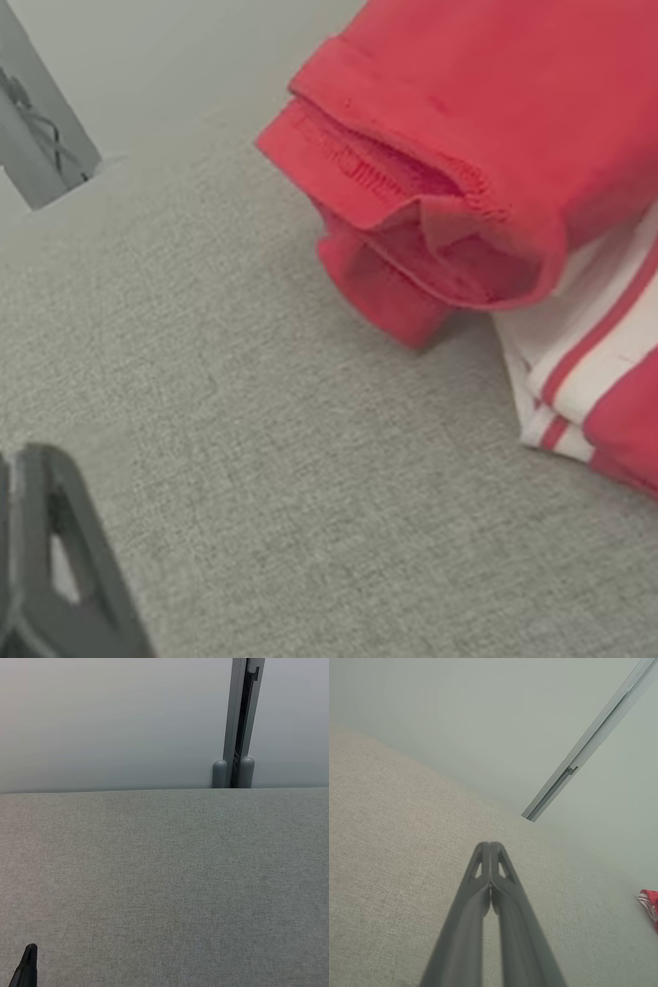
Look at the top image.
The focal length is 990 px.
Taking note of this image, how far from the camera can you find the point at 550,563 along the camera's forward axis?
0.778ft

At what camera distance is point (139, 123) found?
77.9cm

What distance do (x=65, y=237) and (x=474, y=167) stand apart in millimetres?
246

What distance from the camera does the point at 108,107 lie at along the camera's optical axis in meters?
0.770

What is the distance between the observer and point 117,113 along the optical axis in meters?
0.775

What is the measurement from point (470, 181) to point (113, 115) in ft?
1.916

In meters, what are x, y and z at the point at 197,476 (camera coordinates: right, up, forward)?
(-0.036, -0.041, 0.283)

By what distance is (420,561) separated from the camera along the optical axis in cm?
24.4

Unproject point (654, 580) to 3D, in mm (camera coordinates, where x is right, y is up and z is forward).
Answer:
(63, -52, 229)

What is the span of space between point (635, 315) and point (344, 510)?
78 millimetres

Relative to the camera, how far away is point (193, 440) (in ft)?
0.968

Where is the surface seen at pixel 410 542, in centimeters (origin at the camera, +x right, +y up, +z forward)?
(1.8, -5.0, 24.9)

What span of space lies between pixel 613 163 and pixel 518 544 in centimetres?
8.4

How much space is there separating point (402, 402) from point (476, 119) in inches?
2.88

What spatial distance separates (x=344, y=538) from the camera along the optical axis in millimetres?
255

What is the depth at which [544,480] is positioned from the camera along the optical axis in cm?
25.2

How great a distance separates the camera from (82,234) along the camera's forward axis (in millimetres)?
437
